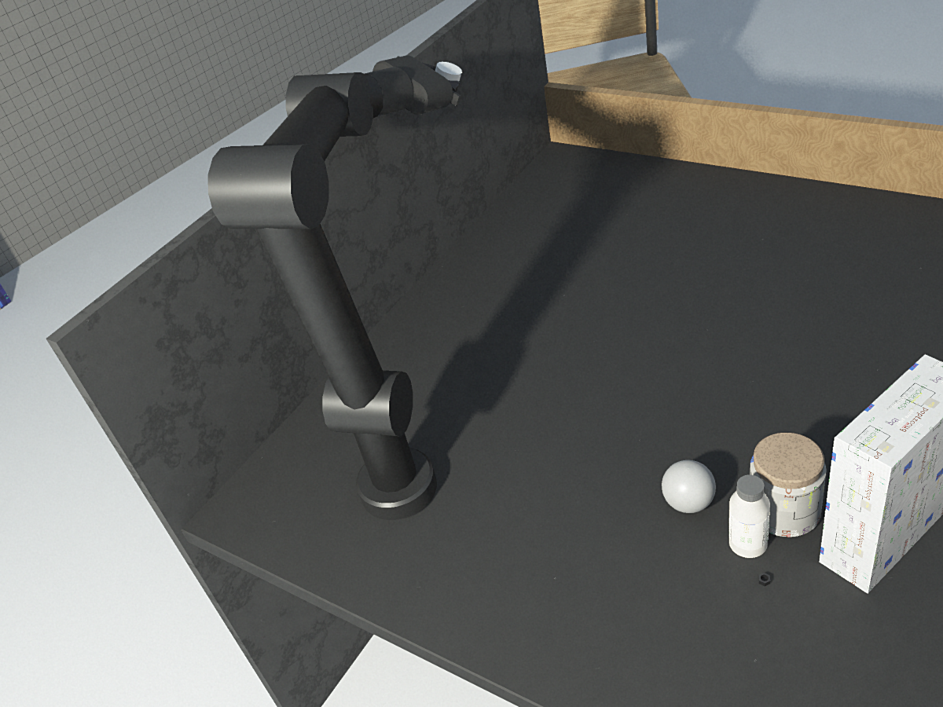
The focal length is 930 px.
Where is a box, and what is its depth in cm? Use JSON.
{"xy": [886, 478], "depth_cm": 92.9}
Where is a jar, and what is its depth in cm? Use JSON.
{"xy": [790, 481], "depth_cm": 106.5}
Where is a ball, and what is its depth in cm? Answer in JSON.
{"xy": [688, 486], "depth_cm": 114.2}
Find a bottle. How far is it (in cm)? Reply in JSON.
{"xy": [749, 518], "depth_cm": 107.1}
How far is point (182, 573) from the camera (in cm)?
203.6
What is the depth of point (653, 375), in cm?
138.1
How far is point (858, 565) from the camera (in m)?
1.042
